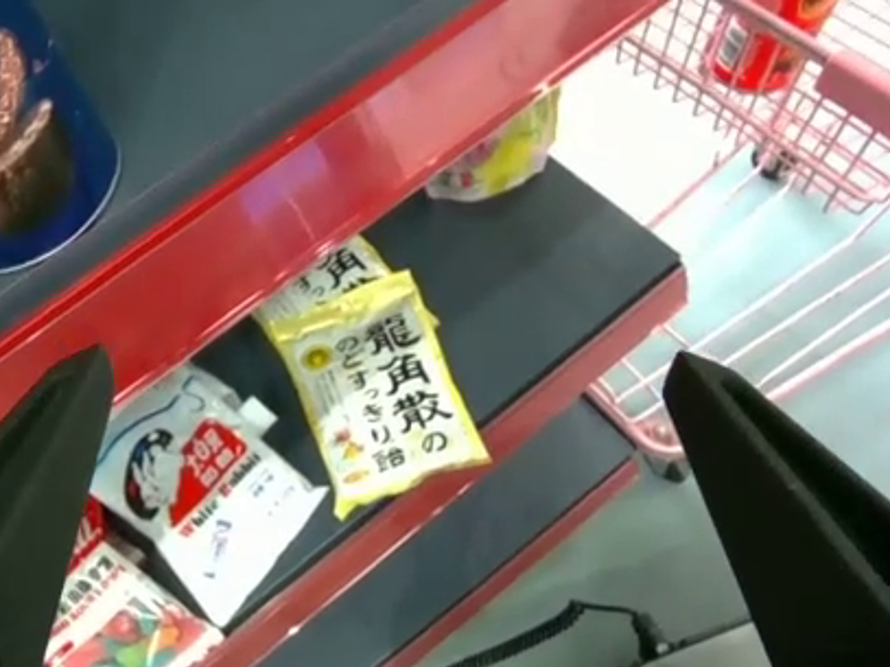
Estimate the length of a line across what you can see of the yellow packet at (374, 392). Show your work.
Physical span ≈ 12.4 cm
Opposite edges: (308, 418), (444, 365)
Span in pixels = √((444 - 308)² + (418 - 365)²) = 146 px
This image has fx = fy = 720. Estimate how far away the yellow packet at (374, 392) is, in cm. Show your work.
Distance = focal length · physical span / span in pixels = 720 · 12.4 / 146 = 61.2 cm
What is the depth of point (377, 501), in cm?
59.2
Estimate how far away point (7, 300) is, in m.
0.201
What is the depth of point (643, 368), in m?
1.080
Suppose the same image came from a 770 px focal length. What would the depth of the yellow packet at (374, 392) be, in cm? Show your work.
Distance = focal length · physical span / span in pixels = 770 · 12.4 / 146 = 65.4 cm
